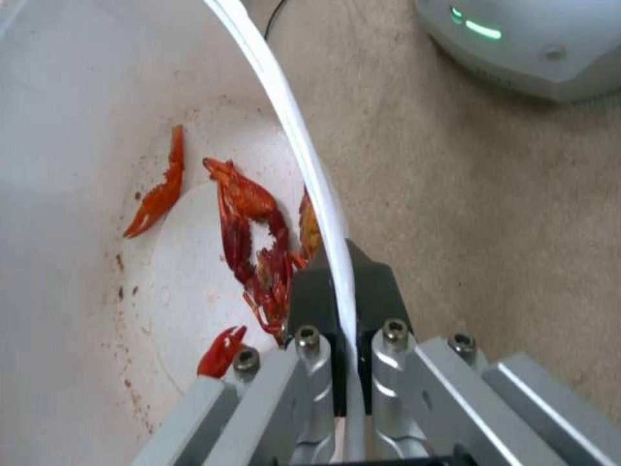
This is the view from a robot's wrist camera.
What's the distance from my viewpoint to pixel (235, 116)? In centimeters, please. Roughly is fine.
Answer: approximately 22 cm
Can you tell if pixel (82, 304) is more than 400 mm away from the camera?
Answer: no
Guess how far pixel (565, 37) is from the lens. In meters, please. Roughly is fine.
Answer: approximately 0.44 m
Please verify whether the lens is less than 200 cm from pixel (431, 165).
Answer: yes
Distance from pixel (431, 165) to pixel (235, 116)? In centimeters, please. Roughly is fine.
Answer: approximately 58 cm
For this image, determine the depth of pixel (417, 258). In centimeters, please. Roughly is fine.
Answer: approximately 71 cm
